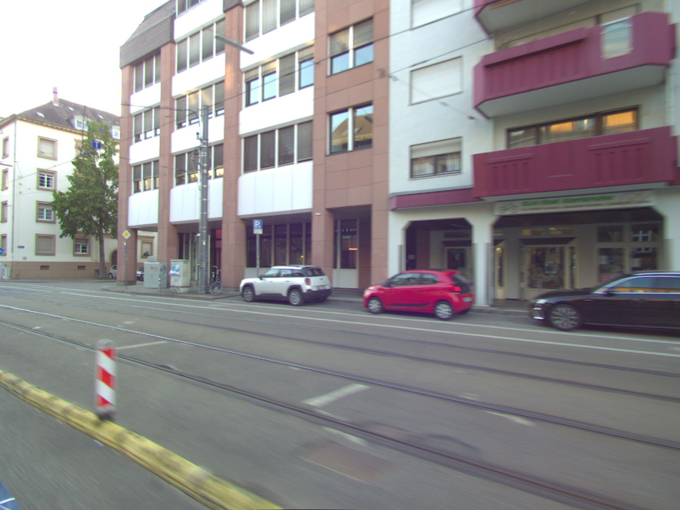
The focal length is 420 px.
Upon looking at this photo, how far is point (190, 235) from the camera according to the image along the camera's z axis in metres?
31.4

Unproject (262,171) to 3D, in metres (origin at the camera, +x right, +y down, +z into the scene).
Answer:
(-3.85, -4.01, 20.79)

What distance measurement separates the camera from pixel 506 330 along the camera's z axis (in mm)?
11129

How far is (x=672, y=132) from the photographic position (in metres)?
10.7

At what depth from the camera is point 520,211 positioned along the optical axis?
13733mm

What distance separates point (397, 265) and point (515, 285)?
16.9ft

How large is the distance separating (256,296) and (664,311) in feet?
41.9

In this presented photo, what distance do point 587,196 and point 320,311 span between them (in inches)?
351

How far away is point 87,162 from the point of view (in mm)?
38455

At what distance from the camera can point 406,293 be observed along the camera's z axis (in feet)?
43.6

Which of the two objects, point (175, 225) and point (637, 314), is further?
point (175, 225)

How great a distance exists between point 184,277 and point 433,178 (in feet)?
42.7

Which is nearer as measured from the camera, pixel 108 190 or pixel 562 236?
pixel 562 236

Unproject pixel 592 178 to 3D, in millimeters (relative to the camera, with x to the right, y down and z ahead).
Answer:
(6589, -1958, 11655)

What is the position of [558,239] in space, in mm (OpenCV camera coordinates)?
(8286, -572, 16831)

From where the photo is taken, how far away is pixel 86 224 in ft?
119

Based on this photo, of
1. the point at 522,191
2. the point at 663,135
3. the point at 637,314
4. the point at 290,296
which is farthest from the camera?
the point at 290,296

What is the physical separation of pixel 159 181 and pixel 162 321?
16.6m

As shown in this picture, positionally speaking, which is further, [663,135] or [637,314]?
[663,135]

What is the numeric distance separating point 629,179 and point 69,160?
4748 cm

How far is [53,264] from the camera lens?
134ft

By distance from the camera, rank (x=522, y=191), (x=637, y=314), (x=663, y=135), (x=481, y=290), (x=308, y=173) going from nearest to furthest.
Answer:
(x=637, y=314) < (x=663, y=135) < (x=522, y=191) < (x=481, y=290) < (x=308, y=173)

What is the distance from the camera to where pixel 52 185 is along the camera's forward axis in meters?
40.9
